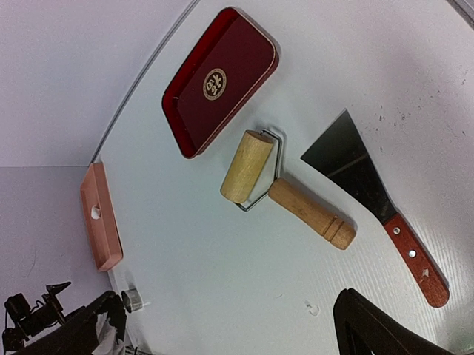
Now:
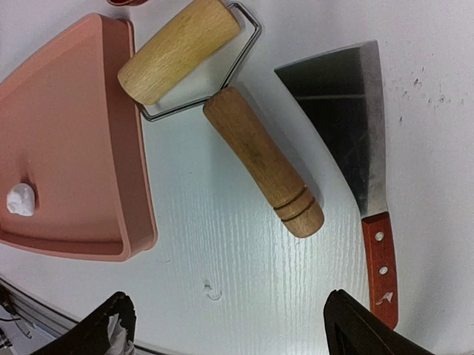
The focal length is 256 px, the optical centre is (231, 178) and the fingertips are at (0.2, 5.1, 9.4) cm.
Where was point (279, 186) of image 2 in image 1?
[318, 222]
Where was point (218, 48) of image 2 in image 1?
[266, 160]
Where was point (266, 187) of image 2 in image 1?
[312, 225]
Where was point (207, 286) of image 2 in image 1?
[308, 306]
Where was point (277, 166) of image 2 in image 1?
[313, 212]
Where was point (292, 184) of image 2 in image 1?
[325, 218]
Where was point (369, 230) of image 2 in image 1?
[388, 229]
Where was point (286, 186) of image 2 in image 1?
[321, 220]
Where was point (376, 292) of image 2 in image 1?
[416, 272]
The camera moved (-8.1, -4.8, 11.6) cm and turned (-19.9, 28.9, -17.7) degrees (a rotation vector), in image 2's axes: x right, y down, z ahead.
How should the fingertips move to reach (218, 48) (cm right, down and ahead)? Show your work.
In image 1: (266, 160)
Lens distortion: noticeable, but triangulation still works here
Without the rotation = (266, 160) rotated by (19.9, -28.9, 17.7) degrees = (151, 52)
Shift in x = 151 - 218 = -67 px
Pixels from centre = 151 - 231 = -80 px
Depth = (focal length * move right - pixels from centre * move ahead) / shift = (256 * (-8.1) - (-80) * 11.6) / (-67) = (-2073.6 - (-928)) / (-67) = -1145.6 / (-67) = 17.1 cm
Right of the camera ~ -1.0 cm
Down from the camera ~ -9.6 cm
Offset = (right, down, depth) - fingertips = (-1.0, -9.6, 17.1) - (0.2, 5.1, 9.4) = (-1.2, -14.7, 7.7) cm
Between the fingers? no
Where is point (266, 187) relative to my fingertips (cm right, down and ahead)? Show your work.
In image 1: (312, 225)
Lens distortion: small
Without the rotation = (312, 225) rotated by (19.9, -28.9, 17.7) degrees = (177, 136)
Shift in x = 177 - 266 = -89 px
Pixels from centre = 177 - 231 = -54 px
Depth = (focal length * move right - pixels from centre * move ahead) / shift = (256 * (-8.1) - (-54) * 11.6) / (-89) = (-2073.6 - (-626.4)) / (-89) = -1447.2 / (-89) = 16.3 cm
Right of the camera = (x - centre x) * depth / focal length = (266 - 231) * 16.3 / 256 = 2.2 cm
Down from the camera = (y - centre y) * depth / focal length = (187 - 178) * 16.3 / 256 = 0.6 cm
Offset = (right, down, depth) - fingertips = (2.2, 0.6, 16.3) - (0.2, 5.1, 9.4) = (2.0, -4.5, 6.9) cm
Between the fingers? no
